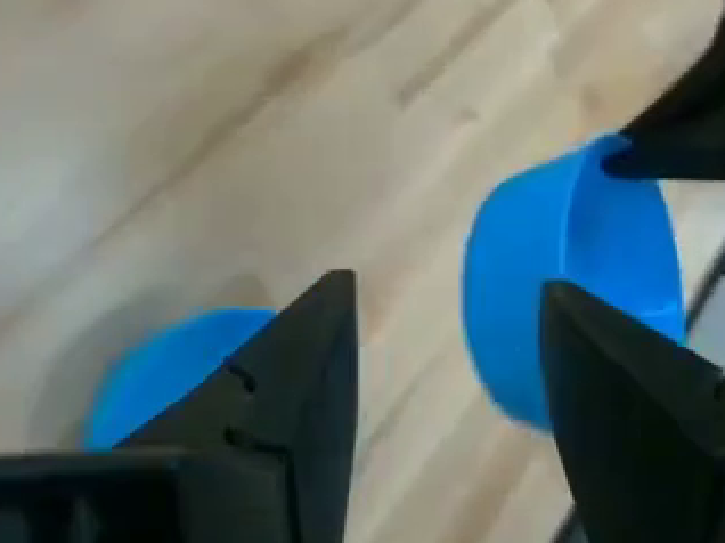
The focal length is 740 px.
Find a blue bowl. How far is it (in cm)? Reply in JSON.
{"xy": [174, 359], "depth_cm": 33.9}
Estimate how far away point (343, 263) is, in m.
0.434
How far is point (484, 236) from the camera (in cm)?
26.1
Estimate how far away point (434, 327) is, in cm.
47.9
